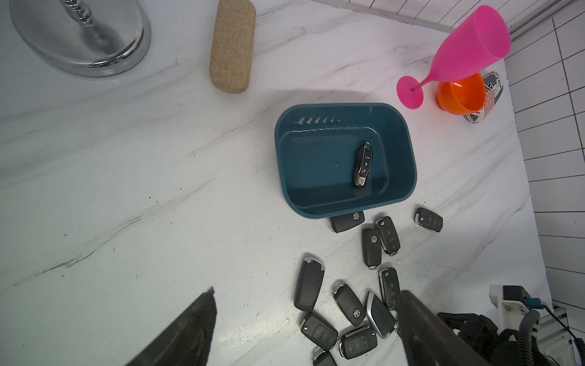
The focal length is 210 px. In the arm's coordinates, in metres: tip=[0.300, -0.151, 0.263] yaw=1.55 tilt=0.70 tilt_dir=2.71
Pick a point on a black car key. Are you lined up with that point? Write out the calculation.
Black car key: at (346, 299)
Where the gripper would land if lowered straight down: (247, 242)
Offset right in the picture ≈ 0.165 m
Offset up in the picture ≈ -0.092 m
Picture right, in the arm's axes = (cos(yaw), sin(yaw)) = (cos(1.55), sin(1.55)) = (0.021, 1.000)
Picture up, in the arm's axes = (-sin(yaw), cos(yaw)) = (-1.000, 0.021)
Move = offset right · picture right + offset up · picture up = 0.165 · (0.021, 1.000) + (-0.092) · (-1.000, 0.021) = (0.095, 0.163) m
New position = tip + move = (0.300, -0.151) + (0.095, 0.163) = (0.395, 0.012) m
Length of the move = √(0.095² + 0.163²) = 0.189 m
Lined up (within 0.02 m)? 0.189 ≥ 0.02, so no
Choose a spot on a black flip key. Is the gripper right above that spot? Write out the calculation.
Black flip key: at (342, 223)
Where the gripper would land if lowered straight down: (247, 242)
Offset right in the picture ≈ 0.160 m
Offset up in the picture ≈ 0.027 m
Picture right, in the arm's axes = (cos(yaw), sin(yaw)) = (cos(1.55), sin(1.55)) = (0.021, 1.000)
Picture up, in the arm's axes = (-sin(yaw), cos(yaw)) = (-1.000, 0.021)
Move = offset right · picture right + offset up · picture up = 0.160 · (0.021, 1.000) + 0.027 · (-1.000, 0.021) = (-0.024, 0.161) m
New position = tip + move = (0.300, -0.151) + (-0.024, 0.161) = (0.276, 0.010) m
Length of the move = √((-0.024)² + 0.161²) = 0.163 m
Lined up (within 0.02 m)? 0.163 ≥ 0.02, so no
